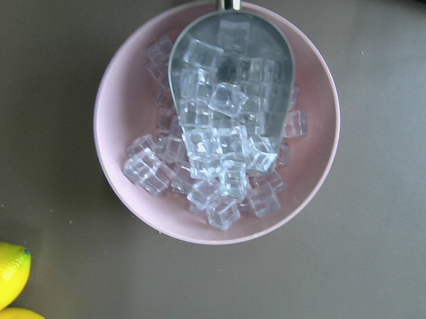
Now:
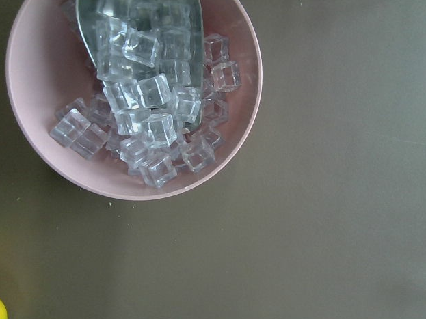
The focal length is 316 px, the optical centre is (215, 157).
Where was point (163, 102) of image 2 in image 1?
[240, 152]
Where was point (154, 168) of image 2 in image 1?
[222, 213]
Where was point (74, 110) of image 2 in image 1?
[147, 149]
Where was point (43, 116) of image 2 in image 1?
[117, 152]
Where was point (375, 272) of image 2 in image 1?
[405, 311]
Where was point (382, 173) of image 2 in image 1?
[421, 219]
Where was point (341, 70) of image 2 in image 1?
[393, 118]
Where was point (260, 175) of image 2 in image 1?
[306, 213]
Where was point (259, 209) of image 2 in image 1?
[302, 246]
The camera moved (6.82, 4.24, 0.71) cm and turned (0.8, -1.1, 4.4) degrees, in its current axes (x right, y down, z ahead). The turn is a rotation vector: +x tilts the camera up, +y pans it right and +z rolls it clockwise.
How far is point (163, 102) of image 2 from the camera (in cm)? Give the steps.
Match in image 1: (240, 152)
Lens distortion: small
Corrected for the turn = (240, 152) rotated by (-0.8, 1.1, -4.4) degrees = (246, 154)
Parallax in x = 246 - 163 = 83 px
Pixels from centre = 246 - 215 = 31 px
Depth = (focal length · move right - pixels from centre · move ahead) / parallax = (316 · 6.82 - 31 · 0.71) / 83 = (2155.12 - 22.01) / 83 = 2133.11 / 83 = 25.7 cm
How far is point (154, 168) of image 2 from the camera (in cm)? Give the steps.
Match in image 1: (222, 213)
Lens distortion: small
Corrected for the turn = (222, 213) rotated by (-0.8, 1.1, -4.4) degrees = (233, 217)
Parallax in x = 233 - 154 = 79 px
Pixels from centre = 233 - 215 = 18 px
Depth = (focal length · move right - pixels from centre · move ahead) / parallax = (316 · 6.82 - 18 · 0.71) / 79 = (2155.12 - 12.78) / 79 = 2142.34 / 79 = 27.1 cm
